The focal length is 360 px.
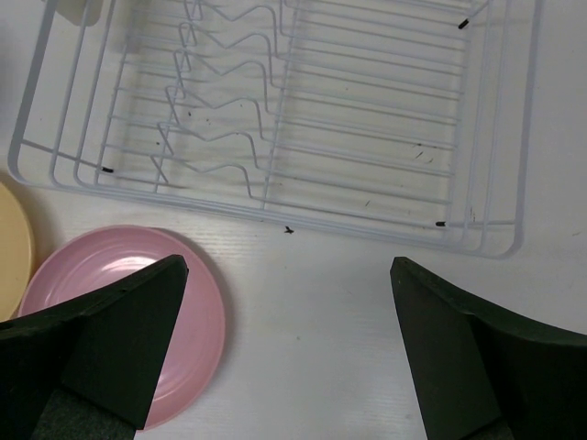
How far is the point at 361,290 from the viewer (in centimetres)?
38.3

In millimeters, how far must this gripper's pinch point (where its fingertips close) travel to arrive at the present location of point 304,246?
235

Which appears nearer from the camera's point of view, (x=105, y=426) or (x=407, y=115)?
(x=105, y=426)

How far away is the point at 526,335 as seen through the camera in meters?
0.066

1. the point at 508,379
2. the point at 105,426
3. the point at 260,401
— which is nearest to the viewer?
the point at 508,379

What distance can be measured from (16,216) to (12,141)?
80 millimetres

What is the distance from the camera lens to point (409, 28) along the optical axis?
0.407m

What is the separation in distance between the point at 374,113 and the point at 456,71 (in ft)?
0.357

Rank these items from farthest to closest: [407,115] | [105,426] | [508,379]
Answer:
[407,115] > [105,426] > [508,379]

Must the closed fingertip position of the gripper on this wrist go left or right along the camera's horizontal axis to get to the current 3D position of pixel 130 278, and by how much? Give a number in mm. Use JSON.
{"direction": "left", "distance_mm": 50}

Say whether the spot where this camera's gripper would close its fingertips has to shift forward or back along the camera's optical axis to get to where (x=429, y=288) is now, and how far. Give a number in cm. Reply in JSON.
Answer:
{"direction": "back", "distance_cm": 4.5}

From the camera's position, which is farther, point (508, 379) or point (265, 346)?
point (265, 346)

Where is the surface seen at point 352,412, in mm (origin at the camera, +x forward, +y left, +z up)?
(371, -53, -203)

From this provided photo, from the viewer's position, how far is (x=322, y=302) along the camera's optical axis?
14.95 inches

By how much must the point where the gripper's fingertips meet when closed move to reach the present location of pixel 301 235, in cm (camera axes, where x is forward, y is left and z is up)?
(23.6, -0.6, 0.0)

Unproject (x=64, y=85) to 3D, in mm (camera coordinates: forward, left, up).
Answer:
(387, 258, 143)

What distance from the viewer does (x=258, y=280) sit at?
14.91 inches

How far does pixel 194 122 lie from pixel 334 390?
32.0 cm

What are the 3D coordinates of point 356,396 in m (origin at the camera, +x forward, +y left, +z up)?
(0.373, -0.057, -0.187)

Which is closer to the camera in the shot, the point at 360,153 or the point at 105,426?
the point at 105,426

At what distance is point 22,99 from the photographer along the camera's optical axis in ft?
1.255

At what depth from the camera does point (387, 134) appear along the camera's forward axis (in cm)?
39.8

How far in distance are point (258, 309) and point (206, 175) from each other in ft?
0.498

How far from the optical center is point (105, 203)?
0.379 m

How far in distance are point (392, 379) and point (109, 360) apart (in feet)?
1.126

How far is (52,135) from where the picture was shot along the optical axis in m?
0.382

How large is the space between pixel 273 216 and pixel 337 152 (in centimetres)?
9.7
